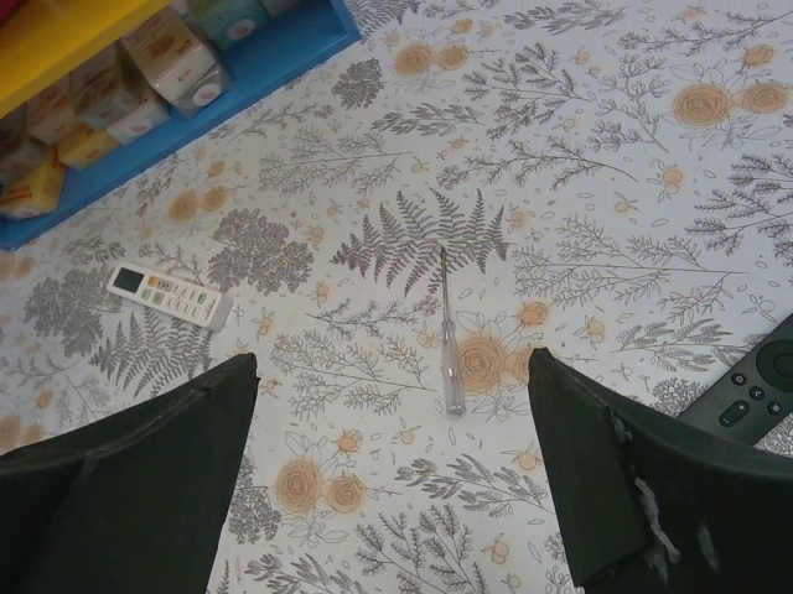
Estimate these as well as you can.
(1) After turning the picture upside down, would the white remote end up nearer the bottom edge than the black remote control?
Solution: Yes
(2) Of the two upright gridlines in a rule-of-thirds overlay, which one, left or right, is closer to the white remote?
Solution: Left
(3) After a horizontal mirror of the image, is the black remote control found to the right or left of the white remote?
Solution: Left
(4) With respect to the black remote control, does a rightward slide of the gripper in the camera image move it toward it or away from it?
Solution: Toward it
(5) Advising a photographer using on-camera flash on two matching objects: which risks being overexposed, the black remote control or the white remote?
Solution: The black remote control
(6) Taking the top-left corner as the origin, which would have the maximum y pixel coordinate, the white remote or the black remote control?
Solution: The black remote control
